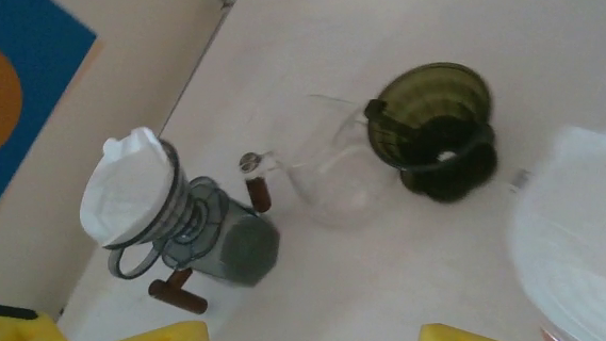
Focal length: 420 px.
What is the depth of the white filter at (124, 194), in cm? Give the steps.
Real size ≈ 10.3 cm
Edges: (103, 246), (152, 131)
Apparent size = √((152 - 103)² + (246 - 131)²) = 125 px
Depth = focal length × real size / apparent size = 420 × 10.3 / 125 = 34.6 cm
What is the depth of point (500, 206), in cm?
37.0
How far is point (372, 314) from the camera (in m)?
0.389
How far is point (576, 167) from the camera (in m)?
0.186
